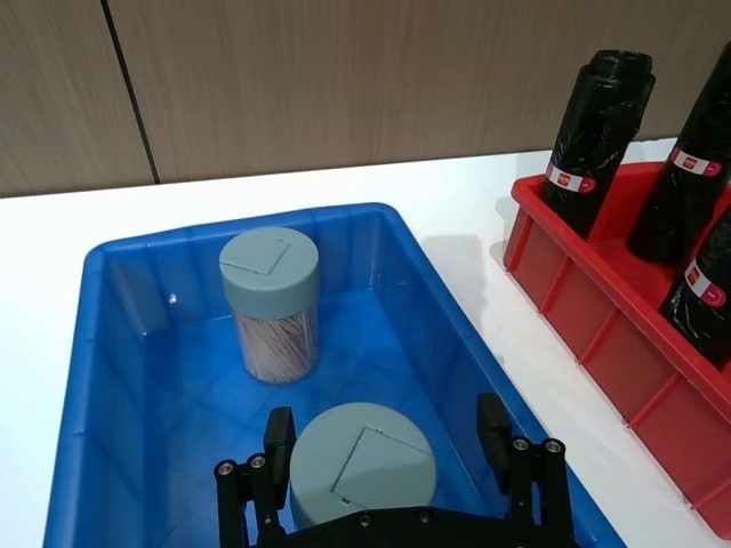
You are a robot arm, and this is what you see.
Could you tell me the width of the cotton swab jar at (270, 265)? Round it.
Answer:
4cm
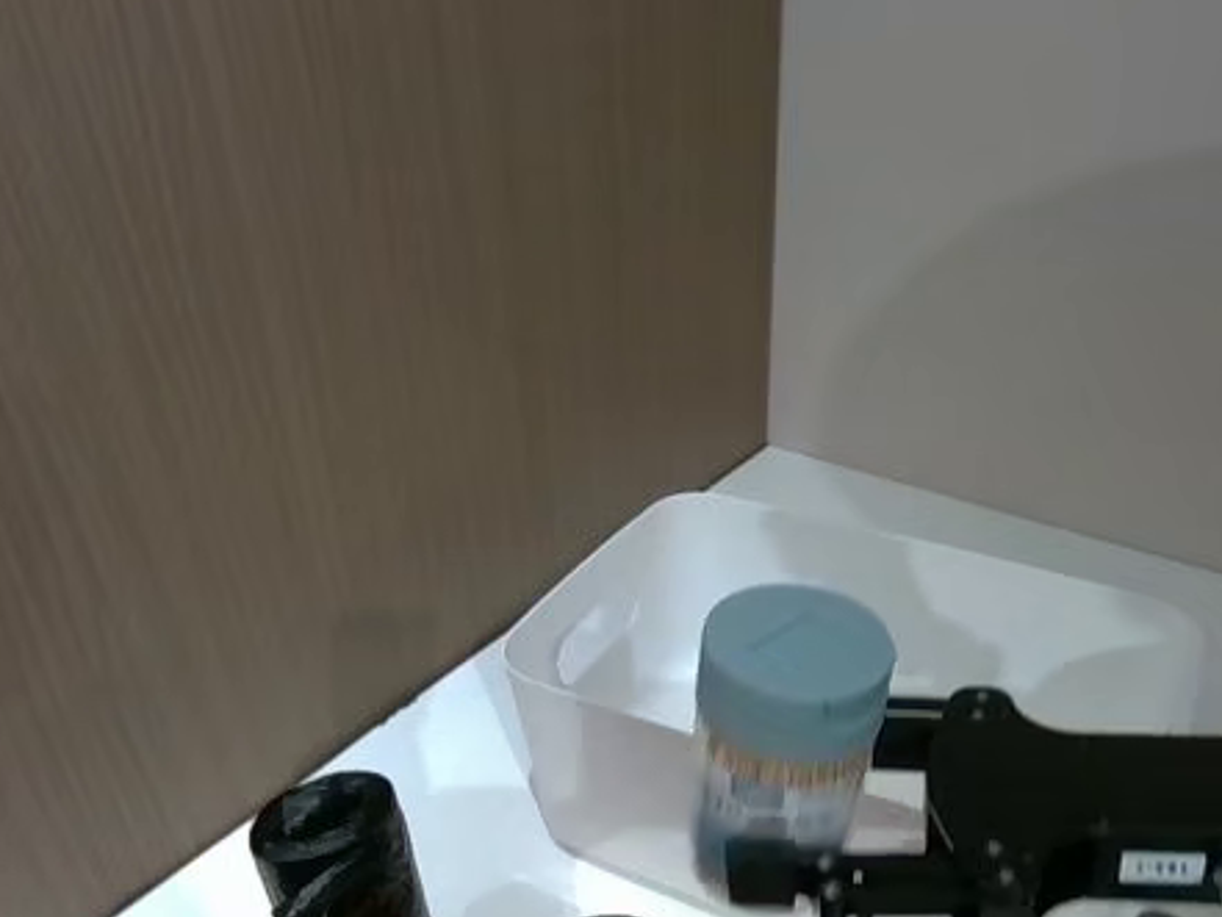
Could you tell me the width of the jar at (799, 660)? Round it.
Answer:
5cm
